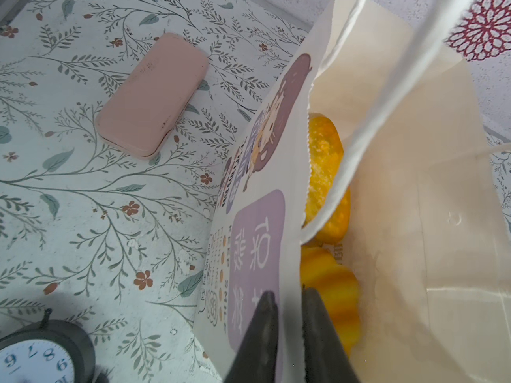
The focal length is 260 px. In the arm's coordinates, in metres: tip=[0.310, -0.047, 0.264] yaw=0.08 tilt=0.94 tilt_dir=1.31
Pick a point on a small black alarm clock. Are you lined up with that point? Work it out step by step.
Small black alarm clock: pixel (17, 365)
Where the gripper would land if it went straight down: (290, 306)
Error right in the image ≈ -0.137 m
Error up in the image ≈ -0.054 m
Image right, in the arm's axes = (cos(yaw), sin(yaw)) = (cos(0.08), sin(0.08)) = (0.997, 0.080)
Image up, in the arm's axes = (-sin(yaw), cos(yaw)) = (-0.080, 0.997)
Move = error right × image right + error up × image up = -0.137 × (0.997, 0.080) + (-0.054) × (-0.080, 0.997) = (-0.132, -0.065) m
New position = tip + move = (0.310, -0.047) + (-0.132, -0.065) = (0.178, -0.112) m
Length of the move = √((-0.132)² + (-0.065)²) = 0.147 m
Lined up (within 0.02 m)? 0.147 ≥ 0.02, so no
